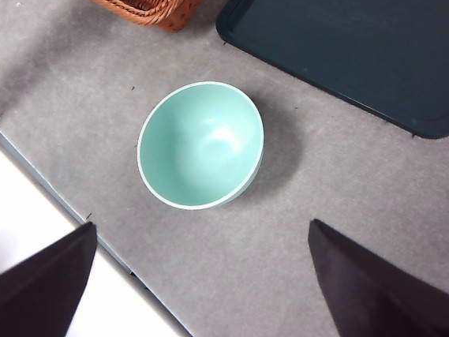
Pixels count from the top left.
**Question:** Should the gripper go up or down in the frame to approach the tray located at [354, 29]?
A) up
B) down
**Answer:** A) up

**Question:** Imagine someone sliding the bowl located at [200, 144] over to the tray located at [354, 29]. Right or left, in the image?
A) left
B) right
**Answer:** B) right

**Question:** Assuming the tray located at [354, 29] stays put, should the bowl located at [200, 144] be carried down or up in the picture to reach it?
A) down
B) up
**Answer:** B) up

